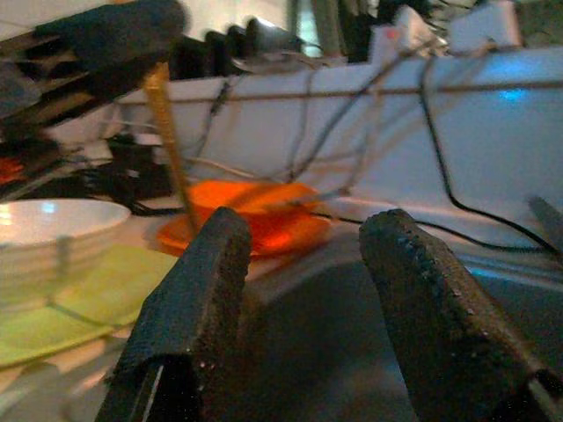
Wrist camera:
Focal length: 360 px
How much distance separates the camera from point (319, 185)? In mm, please. Number only.
Answer:
556
Please estimate how far point (40, 281) lies from point (319, 185). In mm, please. Number only.
Answer:
392
Estimate the distance from the camera to point (215, 298). In mm, please. Number only.
Answer:
66
Let me know the depth of point (124, 127). In mm, please. Number only.
Answer:
808
From where this photo was taken, how far away is point (261, 76)? In mm, please. Number only.
Answer:
582
